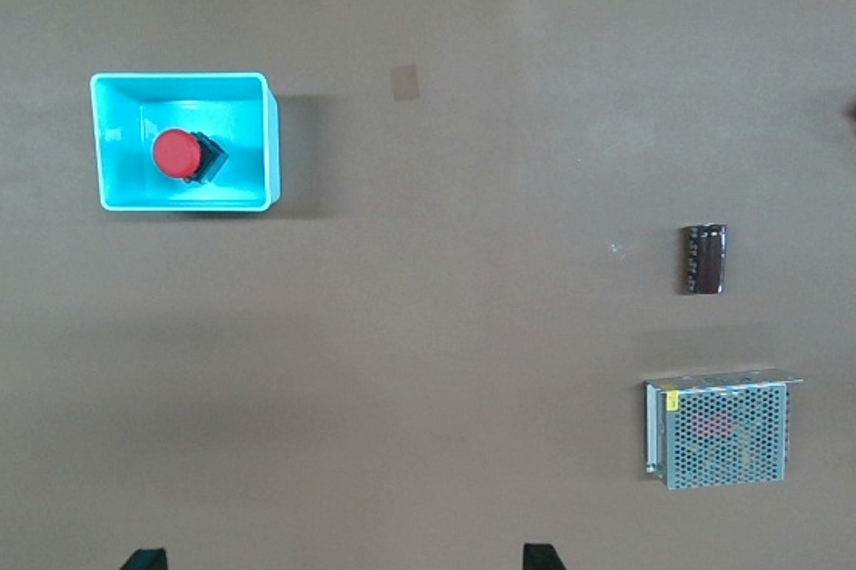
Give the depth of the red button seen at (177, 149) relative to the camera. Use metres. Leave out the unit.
0.479
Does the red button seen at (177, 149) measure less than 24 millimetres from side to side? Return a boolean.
false
